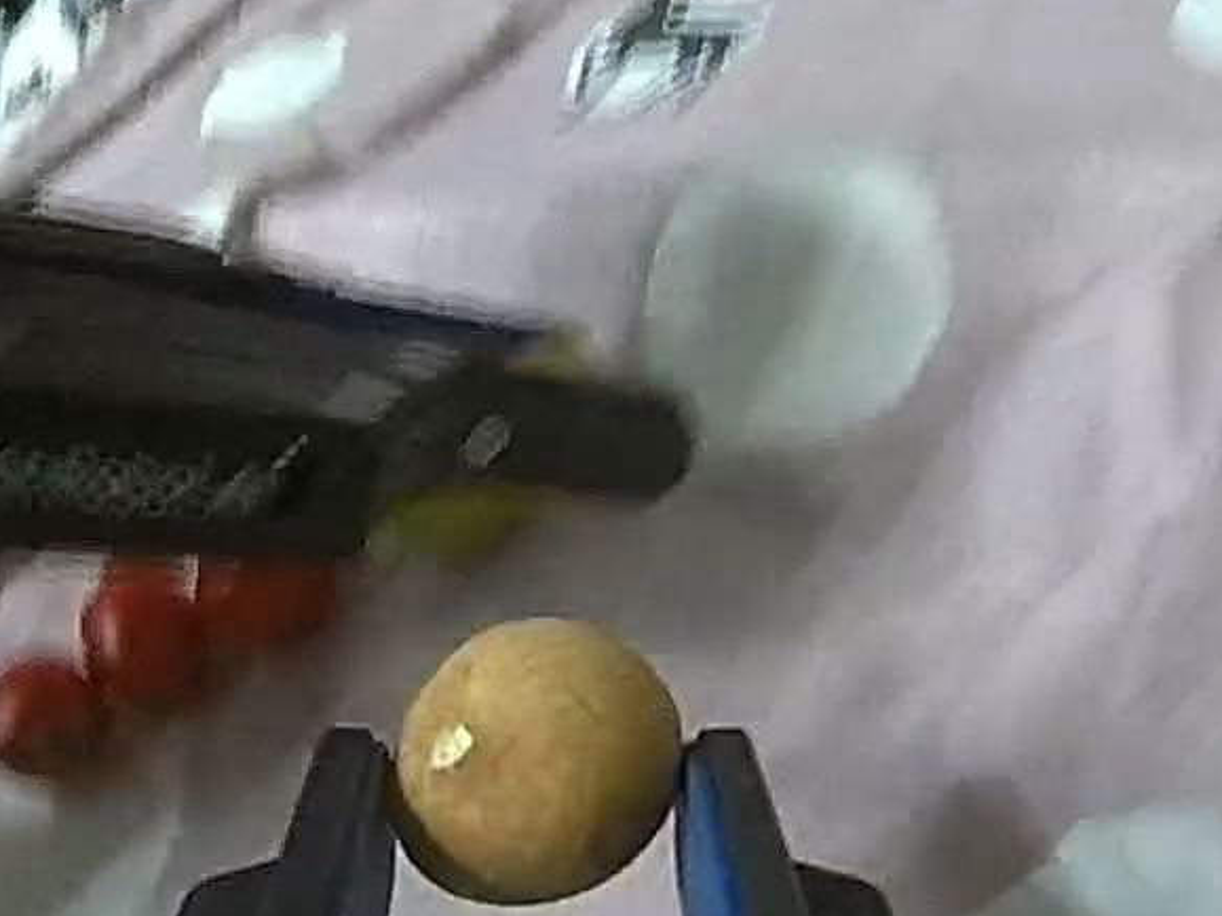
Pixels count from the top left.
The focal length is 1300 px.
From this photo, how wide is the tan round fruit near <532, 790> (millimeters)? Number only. 25
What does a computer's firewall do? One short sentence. It blocks or allows network traffic according to security rules.
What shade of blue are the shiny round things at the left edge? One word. Red
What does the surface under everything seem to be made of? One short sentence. It seems to be made of wrinkled fabric.
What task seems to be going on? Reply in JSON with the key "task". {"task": "picking up a round tan object with a gripper"}
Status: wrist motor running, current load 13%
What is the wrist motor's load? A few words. 13% load
